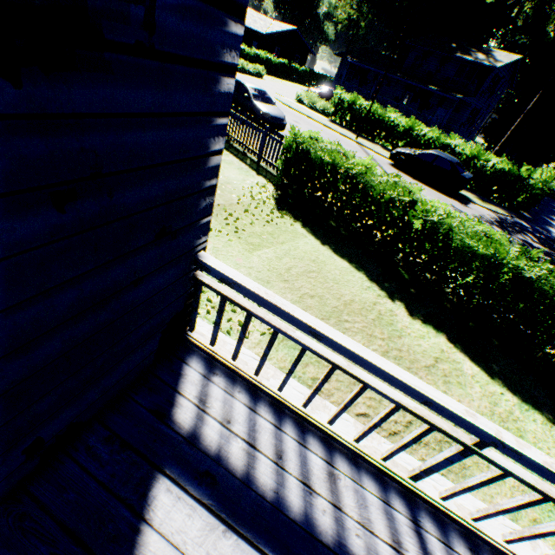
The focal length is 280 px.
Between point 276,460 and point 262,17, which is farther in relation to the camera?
point 262,17

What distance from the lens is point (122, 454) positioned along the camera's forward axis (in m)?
1.99

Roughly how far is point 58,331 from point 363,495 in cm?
250

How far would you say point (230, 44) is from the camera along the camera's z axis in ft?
4.64

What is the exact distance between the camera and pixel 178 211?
5.66 ft

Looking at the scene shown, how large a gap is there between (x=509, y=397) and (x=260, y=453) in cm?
514

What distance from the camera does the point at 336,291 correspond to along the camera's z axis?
5840 millimetres

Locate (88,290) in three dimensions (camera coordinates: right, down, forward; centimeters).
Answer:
(-96, 7, 142)

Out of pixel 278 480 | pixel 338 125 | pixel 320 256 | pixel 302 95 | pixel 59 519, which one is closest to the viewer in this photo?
pixel 59 519

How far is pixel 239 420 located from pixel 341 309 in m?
3.48

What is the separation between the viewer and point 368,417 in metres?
3.86

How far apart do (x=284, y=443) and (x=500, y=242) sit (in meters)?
6.55

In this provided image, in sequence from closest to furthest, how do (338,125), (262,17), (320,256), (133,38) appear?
1. (133,38)
2. (320,256)
3. (338,125)
4. (262,17)

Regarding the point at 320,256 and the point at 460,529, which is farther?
the point at 320,256

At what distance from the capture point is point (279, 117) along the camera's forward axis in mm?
14188

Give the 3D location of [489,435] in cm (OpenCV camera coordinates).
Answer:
(134, 100, 176)

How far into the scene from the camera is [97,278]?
1.43 m

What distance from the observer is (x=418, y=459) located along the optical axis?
3.62 metres

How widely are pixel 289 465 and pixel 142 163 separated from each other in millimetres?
2392

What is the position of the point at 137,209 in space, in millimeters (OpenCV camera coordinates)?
(-720, -350, 1427)

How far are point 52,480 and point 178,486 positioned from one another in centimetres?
79

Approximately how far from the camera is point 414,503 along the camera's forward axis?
233cm

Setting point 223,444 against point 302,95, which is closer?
point 223,444
